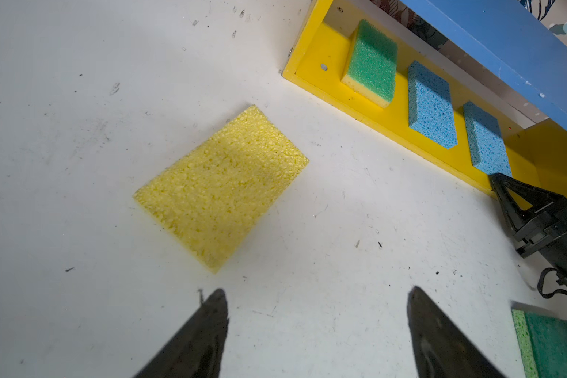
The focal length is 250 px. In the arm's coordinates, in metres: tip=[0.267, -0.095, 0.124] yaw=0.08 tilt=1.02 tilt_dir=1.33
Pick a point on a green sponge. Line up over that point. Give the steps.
Green sponge: at (370, 70)
Spot straight below the gripper: (243, 298)
Gap right in the image ~ 0.124 m
Gap up in the image ~ 0.240 m
Image right, in the arm's axes = (cos(yaw), sin(yaw)) = (cos(0.08), sin(0.08)) = (0.997, 0.080)
Image up, in the arm's axes = (-sin(yaw), cos(yaw)) = (-0.080, 0.997)
Move = gap right * image right + gap up * image up = 0.124 * (0.997, 0.080) + 0.240 * (-0.080, 0.997) = (0.104, 0.249) m
Goal = tip + move = (0.267, -0.095) + (0.104, 0.249) = (0.371, 0.154) m
Distance to move = sqrt(0.104**2 + 0.249**2) = 0.270 m
Lined up to begin with (within 0.02 m)? 0.270 >= 0.02, so no
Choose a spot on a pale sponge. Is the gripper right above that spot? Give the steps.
Pale sponge: at (209, 198)
Spot straight below the gripper: (243, 298)
Gap right in the image ~ -0.037 m
Gap up in the image ~ 0.064 m
Image right, in the arm's axes = (cos(yaw), sin(yaw)) = (cos(0.08), sin(0.08)) = (0.997, 0.080)
Image up, in the arm's axes = (-sin(yaw), cos(yaw)) = (-0.080, 0.997)
Move = gap right * image right + gap up * image up = -0.037 * (0.997, 0.080) + 0.064 * (-0.080, 0.997) = (-0.042, 0.061) m
Goal = tip + move = (0.267, -0.095) + (-0.042, 0.061) = (0.225, -0.034) m
Distance to move = sqrt((-0.042)**2 + 0.061**2) = 0.074 m
Lined up (within 0.02 m)? 0.074 >= 0.02, so no
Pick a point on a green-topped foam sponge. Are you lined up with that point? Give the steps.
Green-topped foam sponge: at (550, 338)
Spot straight below the gripper: (243, 298)
Gap right in the image ~ 0.371 m
Gap up in the image ~ -0.046 m
Image right, in the arm's axes = (cos(yaw), sin(yaw)) = (cos(0.08), sin(0.08)) = (0.997, 0.080)
Image up, in the arm's axes = (-sin(yaw), cos(yaw)) = (-0.080, 0.997)
Move = gap right * image right + gap up * image up = 0.371 * (0.997, 0.080) + (-0.046) * (-0.080, 0.997) = (0.374, -0.016) m
Goal = tip + move = (0.267, -0.095) + (0.374, -0.016) = (0.641, -0.111) m
Distance to move = sqrt(0.374**2 + (-0.016)**2) = 0.374 m
Lined up (within 0.02 m)? 0.374 >= 0.02, so no
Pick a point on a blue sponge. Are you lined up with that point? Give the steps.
Blue sponge: at (431, 114)
Spot straight below the gripper: (243, 298)
Gap right in the image ~ 0.230 m
Gap up in the image ~ 0.212 m
Image right, in the arm's axes = (cos(yaw), sin(yaw)) = (cos(0.08), sin(0.08)) = (0.997, 0.080)
Image up, in the arm's axes = (-sin(yaw), cos(yaw)) = (-0.080, 0.997)
Move = gap right * image right + gap up * image up = 0.230 * (0.997, 0.080) + 0.212 * (-0.080, 0.997) = (0.212, 0.230) m
Goal = tip + move = (0.267, -0.095) + (0.212, 0.230) = (0.479, 0.135) m
Distance to move = sqrt(0.212**2 + 0.230**2) = 0.313 m
Lined up (within 0.02 m)? 0.313 >= 0.02, so no
